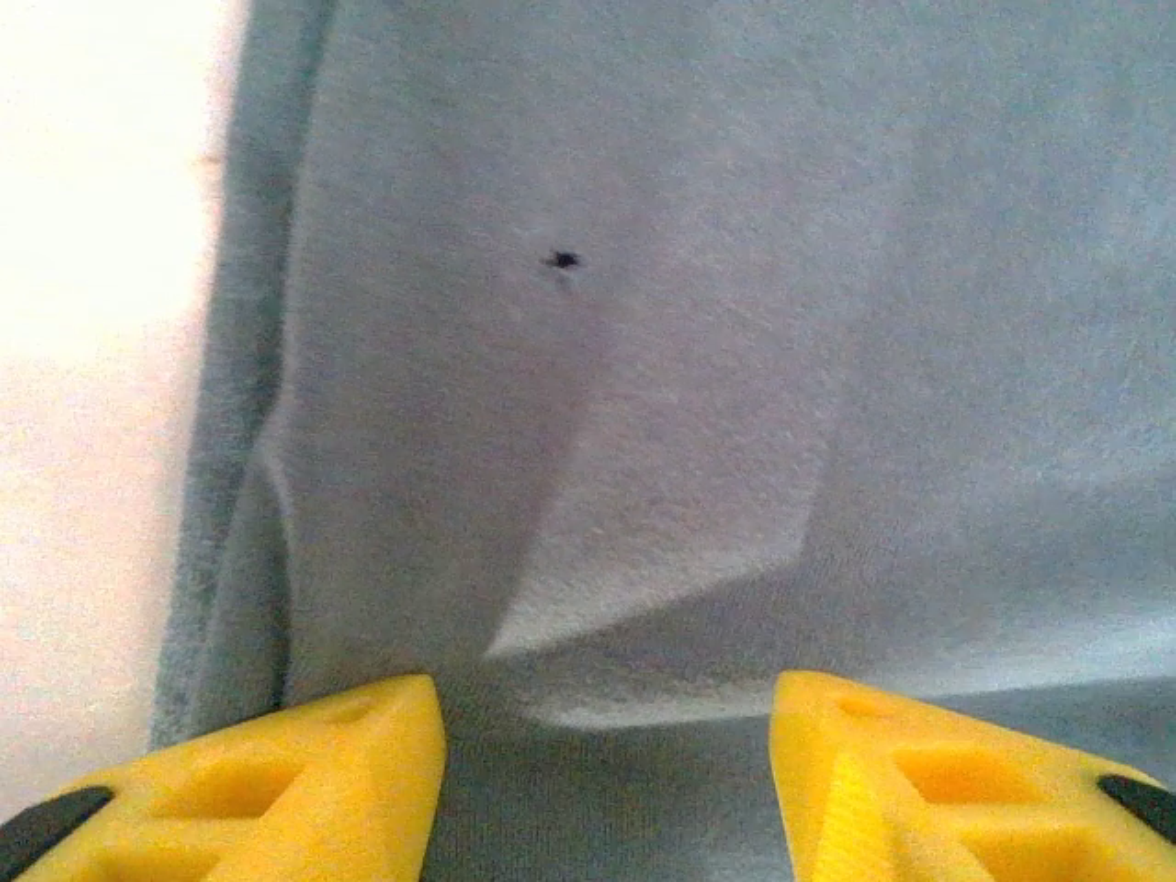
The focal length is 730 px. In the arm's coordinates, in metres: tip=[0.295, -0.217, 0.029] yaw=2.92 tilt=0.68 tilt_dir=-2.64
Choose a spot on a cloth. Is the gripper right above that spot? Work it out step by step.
Cloth: at (835, 408)
Spot straight below the gripper: (574, 692)
Offset right in the picture ≈ 0.039 m
Offset up in the picture ≈ 0.038 m
Picture right, in the arm's axes = (cos(yaw), sin(yaw)) = (cos(2.92), sin(2.92)) = (-0.976, 0.220)
Picture up, in the arm's axes = (-sin(yaw), cos(yaw)) = (-0.220, -0.976)
Move = offset right × picture right + offset up × picture up = 0.039 × (-0.976, 0.220) + 0.038 × (-0.220, -0.976) = (-0.046, -0.029) m
Goal = tip + move = (0.295, -0.217) + (-0.046, -0.029) = (0.249, -0.246) m
Distance to move = √((-0.046)² + (-0.029)²) = 0.054 m
Lined up (within 0.02 m)? 0.054 ≥ 0.02, so no
